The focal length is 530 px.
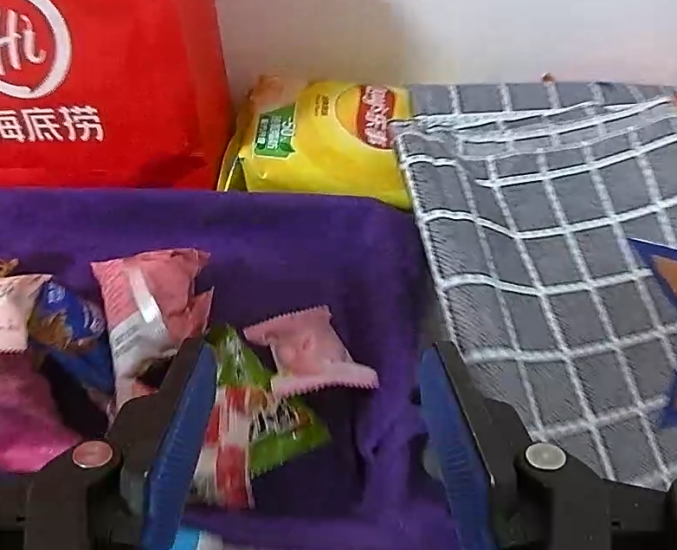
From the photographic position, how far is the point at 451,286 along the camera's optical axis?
0.900ft

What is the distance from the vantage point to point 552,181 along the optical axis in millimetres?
347

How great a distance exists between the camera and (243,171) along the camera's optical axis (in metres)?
0.353

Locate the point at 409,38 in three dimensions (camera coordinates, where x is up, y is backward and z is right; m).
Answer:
(0.190, -0.399, 0.059)

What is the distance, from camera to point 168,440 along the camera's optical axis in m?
0.084

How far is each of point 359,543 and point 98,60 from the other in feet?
0.938

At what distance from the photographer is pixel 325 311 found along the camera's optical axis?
317 mm

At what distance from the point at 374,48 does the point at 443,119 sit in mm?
98

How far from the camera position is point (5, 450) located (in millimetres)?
224

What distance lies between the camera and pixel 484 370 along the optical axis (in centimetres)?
25.1

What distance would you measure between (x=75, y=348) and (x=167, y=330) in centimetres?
5.2

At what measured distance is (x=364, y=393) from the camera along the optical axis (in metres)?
0.276

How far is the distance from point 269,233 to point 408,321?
115mm

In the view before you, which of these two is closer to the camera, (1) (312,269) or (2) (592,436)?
(2) (592,436)

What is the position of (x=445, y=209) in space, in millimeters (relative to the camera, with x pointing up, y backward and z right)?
(37, -299, 61)

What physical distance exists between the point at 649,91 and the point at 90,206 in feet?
1.430

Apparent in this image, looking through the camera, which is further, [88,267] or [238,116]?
[238,116]

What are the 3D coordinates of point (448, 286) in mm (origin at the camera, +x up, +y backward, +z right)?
(-6, -275, 58)

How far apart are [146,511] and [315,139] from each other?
0.316 meters

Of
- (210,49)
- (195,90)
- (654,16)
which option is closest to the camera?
(195,90)

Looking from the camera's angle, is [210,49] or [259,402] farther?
[210,49]

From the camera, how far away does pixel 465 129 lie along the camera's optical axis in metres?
0.355

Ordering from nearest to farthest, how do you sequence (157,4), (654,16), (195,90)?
(157,4)
(195,90)
(654,16)
